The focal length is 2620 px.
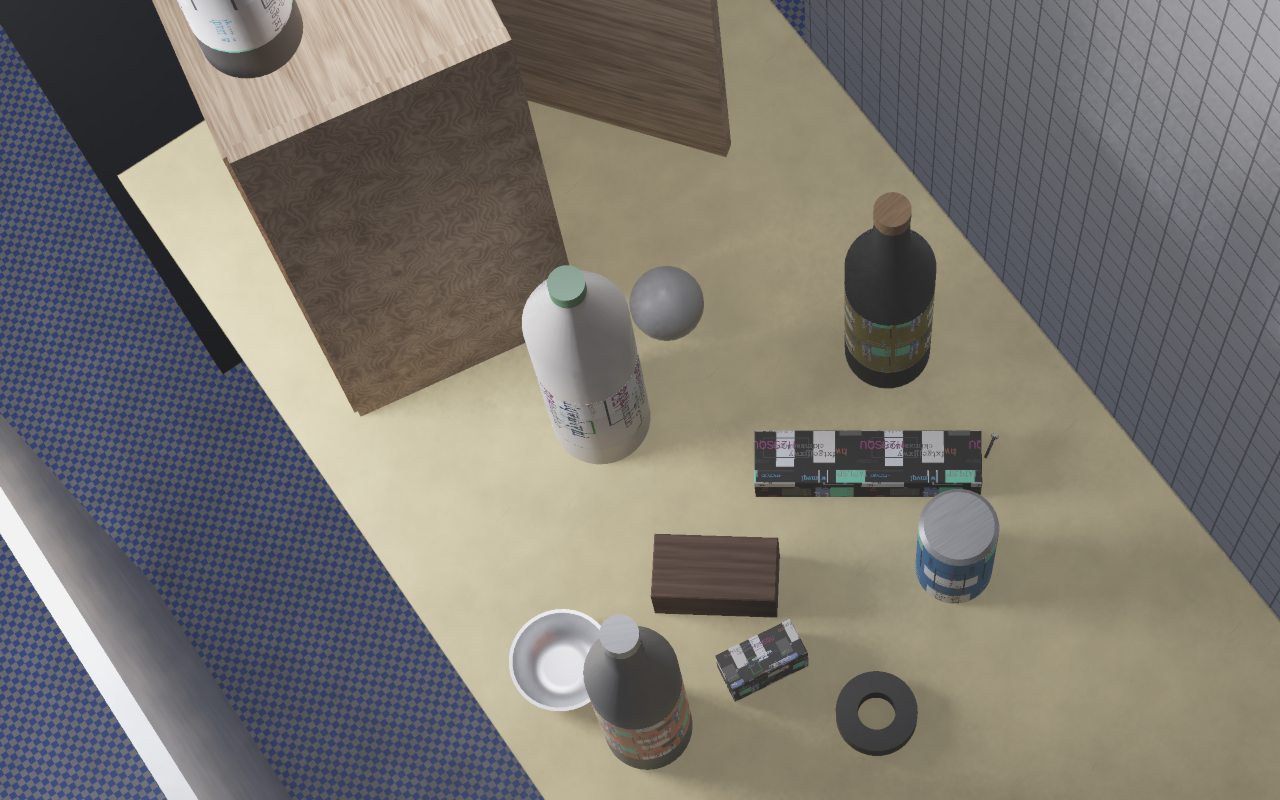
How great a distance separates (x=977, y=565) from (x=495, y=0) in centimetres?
63.9

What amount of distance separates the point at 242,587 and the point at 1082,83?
1.360 metres

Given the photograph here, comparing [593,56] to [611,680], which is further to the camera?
[593,56]

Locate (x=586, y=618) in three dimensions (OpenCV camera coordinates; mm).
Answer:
(-46, 187, 2246)

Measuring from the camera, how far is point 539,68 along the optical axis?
2.372 metres

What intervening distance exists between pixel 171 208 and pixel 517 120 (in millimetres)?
570

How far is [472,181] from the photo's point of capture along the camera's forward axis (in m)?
2.043

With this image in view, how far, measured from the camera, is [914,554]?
2.271 metres

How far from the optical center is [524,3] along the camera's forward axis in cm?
225.9

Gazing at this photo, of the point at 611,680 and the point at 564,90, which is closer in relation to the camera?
the point at 611,680

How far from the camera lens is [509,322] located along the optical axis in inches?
91.02

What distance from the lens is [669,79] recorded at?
2.300 metres

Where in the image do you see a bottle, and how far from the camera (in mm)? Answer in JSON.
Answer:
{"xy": [587, 365], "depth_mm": 2101}

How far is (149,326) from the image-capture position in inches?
135.43

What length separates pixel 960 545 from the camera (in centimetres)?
214.4

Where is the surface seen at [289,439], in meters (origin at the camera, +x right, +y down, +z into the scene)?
(-0.451, 0.051, 3.370)

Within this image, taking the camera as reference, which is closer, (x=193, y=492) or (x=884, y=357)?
(x=884, y=357)

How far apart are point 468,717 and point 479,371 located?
3.158 ft
